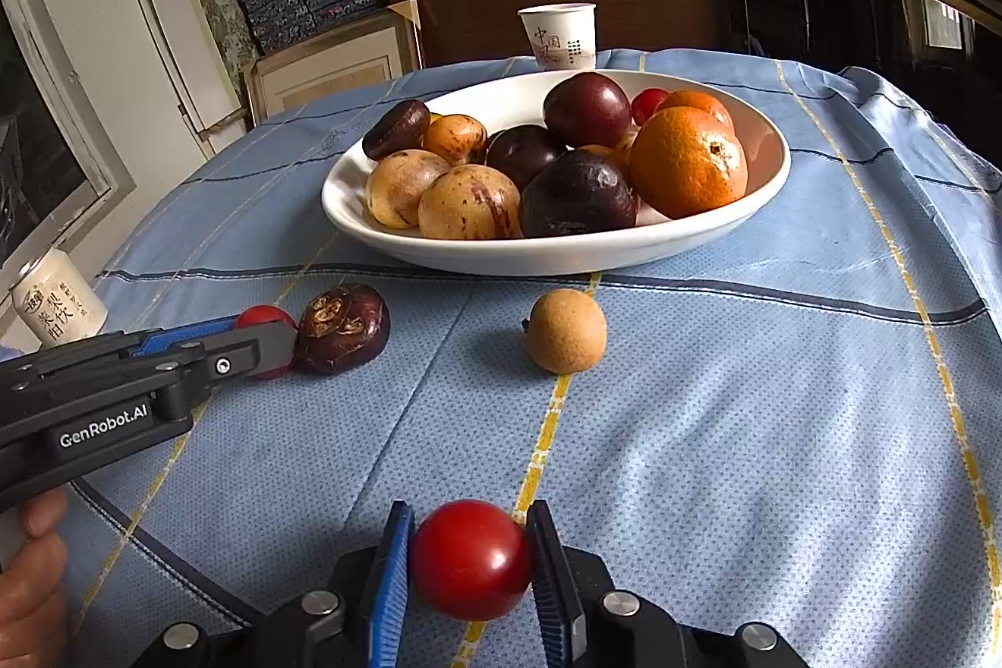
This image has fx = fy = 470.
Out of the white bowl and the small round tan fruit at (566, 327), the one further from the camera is the white bowl.
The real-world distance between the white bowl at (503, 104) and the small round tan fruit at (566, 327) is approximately 0.25 m.
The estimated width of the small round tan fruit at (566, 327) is 0.03 m.
